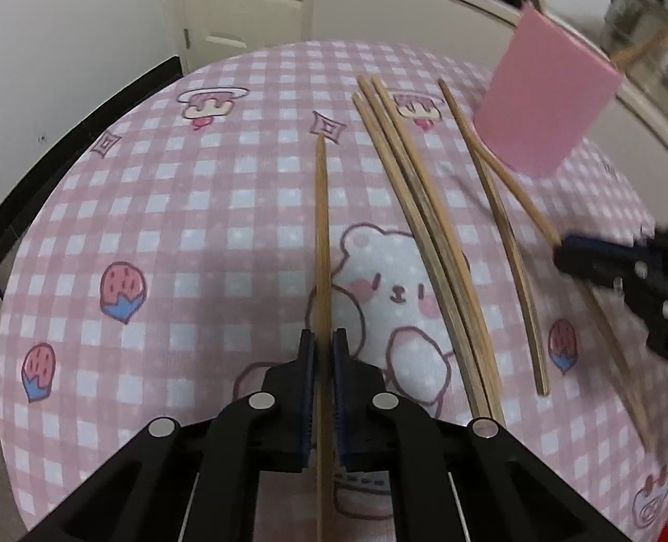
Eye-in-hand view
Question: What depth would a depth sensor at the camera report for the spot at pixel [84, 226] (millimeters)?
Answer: 139 mm

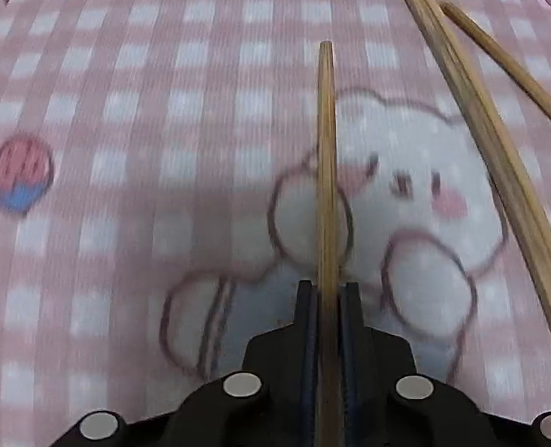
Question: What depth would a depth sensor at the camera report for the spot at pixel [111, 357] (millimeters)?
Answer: 123 mm

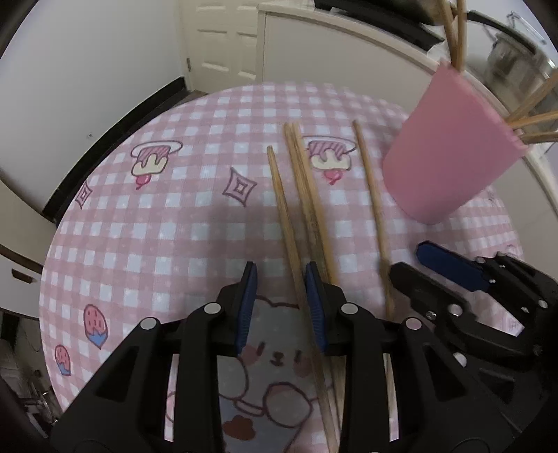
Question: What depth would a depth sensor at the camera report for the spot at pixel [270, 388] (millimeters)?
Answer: 94 mm

